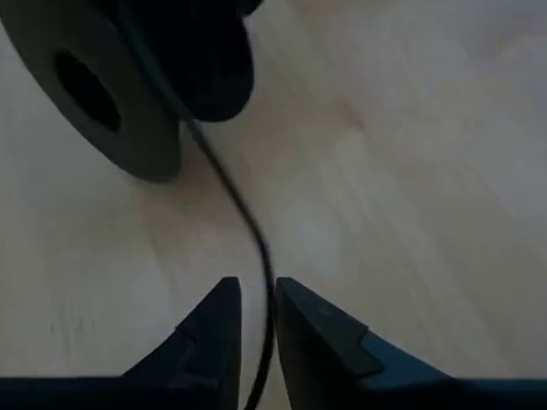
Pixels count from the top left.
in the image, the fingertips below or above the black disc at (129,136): Below
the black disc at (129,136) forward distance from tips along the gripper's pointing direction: 3 cm
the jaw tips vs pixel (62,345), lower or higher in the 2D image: Higher
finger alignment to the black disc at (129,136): Left: 4 cm, up: 4 cm
